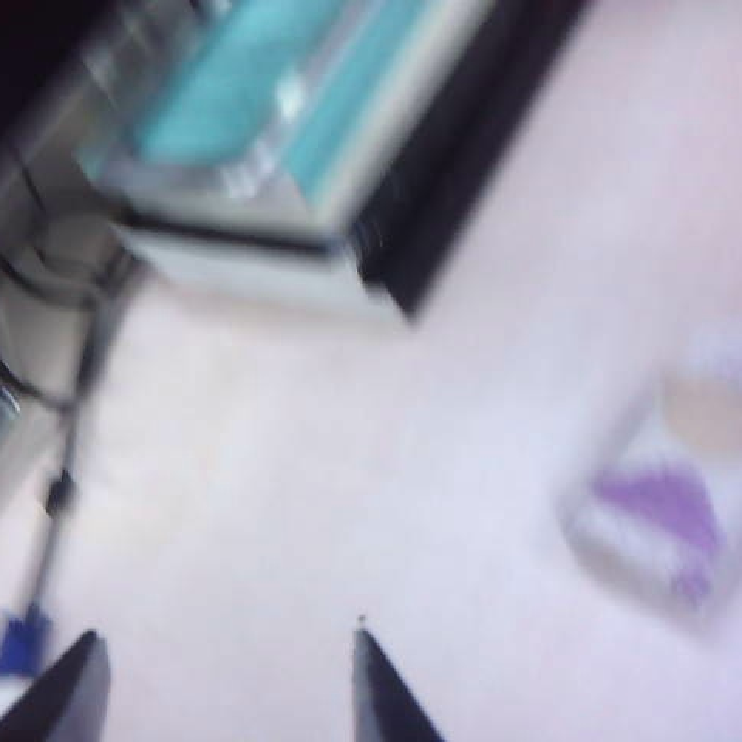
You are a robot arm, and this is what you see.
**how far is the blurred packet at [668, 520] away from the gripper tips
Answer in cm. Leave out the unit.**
19.7

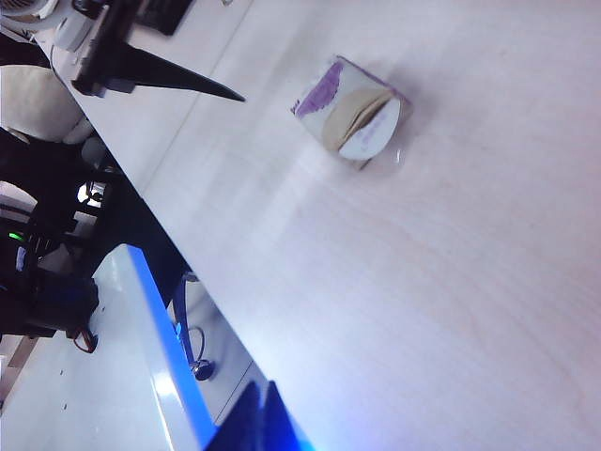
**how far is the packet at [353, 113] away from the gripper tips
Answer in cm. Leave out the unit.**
20.2

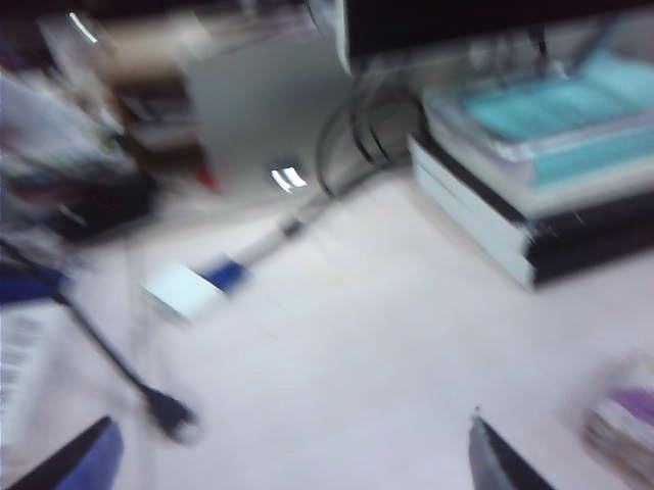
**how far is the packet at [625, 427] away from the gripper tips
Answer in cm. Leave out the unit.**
25.7

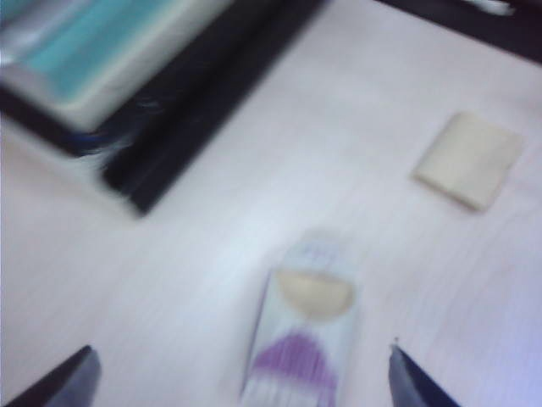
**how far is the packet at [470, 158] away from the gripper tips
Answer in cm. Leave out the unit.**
24.4

